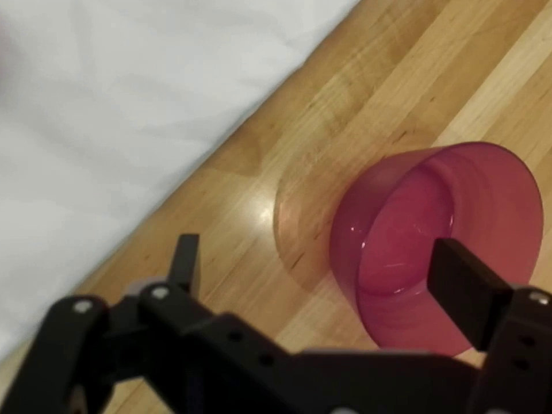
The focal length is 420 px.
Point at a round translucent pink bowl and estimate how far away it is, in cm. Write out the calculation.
Pixel: (455, 191)
Opposite edges: (331, 233), (537, 256)
Size in the image = sqrt((537 - 331)^2 + (256 - 233)^2) = 207 px
Physical size ≈ 12.9 cm
Depth = focal length * physical size / size in the image = 420 * 12.9 / 207 = 26.2 cm
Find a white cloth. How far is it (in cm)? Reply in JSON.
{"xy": [23, 171], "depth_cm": 18.4}
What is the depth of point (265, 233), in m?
0.238
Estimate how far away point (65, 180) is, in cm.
19.0
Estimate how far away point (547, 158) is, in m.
0.298
